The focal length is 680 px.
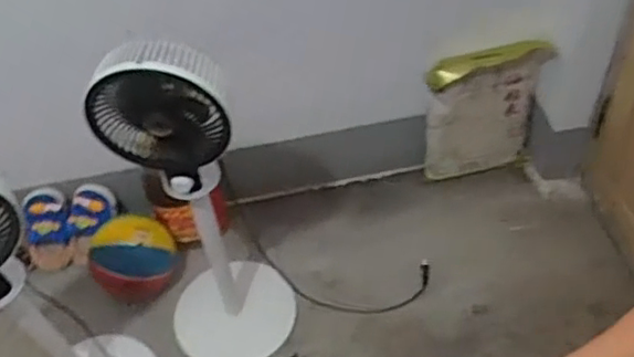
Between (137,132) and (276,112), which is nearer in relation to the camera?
(137,132)

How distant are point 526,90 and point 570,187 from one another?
30.5 centimetres

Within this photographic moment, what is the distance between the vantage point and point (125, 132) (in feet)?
3.68

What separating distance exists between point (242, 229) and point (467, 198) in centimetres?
62.3

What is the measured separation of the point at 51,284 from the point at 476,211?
114.0cm

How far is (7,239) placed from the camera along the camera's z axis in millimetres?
1031

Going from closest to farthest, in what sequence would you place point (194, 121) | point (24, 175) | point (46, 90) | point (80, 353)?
point (194, 121), point (80, 353), point (46, 90), point (24, 175)

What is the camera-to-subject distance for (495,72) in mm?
1671

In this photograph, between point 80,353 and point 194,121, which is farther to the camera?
point 80,353

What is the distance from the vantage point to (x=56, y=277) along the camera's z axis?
1771 mm

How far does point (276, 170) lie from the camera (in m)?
1.87

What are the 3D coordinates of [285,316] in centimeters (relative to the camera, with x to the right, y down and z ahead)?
(-7.5, 33.1, 163.9)

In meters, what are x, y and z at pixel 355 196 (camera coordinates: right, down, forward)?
(0.108, 0.050, 1.936)

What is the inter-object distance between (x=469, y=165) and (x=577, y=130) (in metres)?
0.30

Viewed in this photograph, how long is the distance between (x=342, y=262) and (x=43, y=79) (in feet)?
2.87

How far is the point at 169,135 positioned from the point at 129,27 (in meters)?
0.47

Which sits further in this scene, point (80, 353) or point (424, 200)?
point (424, 200)

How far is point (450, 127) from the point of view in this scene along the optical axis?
178.9cm

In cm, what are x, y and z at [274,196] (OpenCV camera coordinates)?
(-11.8, 4.9, 190.1)

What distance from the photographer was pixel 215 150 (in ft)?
3.81

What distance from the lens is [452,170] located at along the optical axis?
6.326 ft

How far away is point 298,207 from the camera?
1915 millimetres

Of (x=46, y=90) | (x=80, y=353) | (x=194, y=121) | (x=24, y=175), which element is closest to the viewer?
(x=194, y=121)
